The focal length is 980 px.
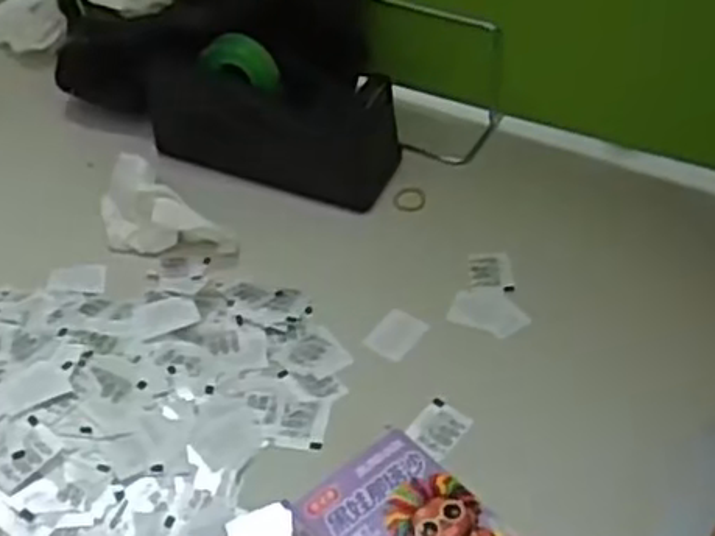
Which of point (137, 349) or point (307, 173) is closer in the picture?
point (137, 349)

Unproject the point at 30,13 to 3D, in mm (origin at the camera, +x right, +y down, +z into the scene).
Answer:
(-248, -193, 732)

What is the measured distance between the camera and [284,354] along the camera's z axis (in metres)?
0.51

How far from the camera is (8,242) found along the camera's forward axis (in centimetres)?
58.5

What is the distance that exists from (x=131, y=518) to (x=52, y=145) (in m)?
0.30

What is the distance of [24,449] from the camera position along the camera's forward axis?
1.416 feet

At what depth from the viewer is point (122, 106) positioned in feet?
2.08

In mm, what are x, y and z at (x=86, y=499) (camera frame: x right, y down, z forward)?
(-121, 103, 431)

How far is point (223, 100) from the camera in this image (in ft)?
1.91

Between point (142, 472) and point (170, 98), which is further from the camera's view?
point (170, 98)

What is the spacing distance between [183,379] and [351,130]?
0.17 meters

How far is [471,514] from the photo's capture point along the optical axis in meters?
0.42

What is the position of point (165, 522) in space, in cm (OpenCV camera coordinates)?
(-8.6, 11.5, 43.7)

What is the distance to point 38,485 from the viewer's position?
0.43 m

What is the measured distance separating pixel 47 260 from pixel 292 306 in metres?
0.16

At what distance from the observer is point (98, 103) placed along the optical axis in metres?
0.64

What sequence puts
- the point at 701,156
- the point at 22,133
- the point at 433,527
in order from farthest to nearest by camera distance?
the point at 22,133
the point at 701,156
the point at 433,527

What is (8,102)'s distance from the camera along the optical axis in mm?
663

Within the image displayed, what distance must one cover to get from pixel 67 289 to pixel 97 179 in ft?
0.32

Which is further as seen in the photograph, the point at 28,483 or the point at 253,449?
the point at 253,449

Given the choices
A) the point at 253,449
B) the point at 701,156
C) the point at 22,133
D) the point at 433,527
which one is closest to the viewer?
the point at 433,527

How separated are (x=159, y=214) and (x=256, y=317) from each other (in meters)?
0.08

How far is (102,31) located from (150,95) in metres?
0.05
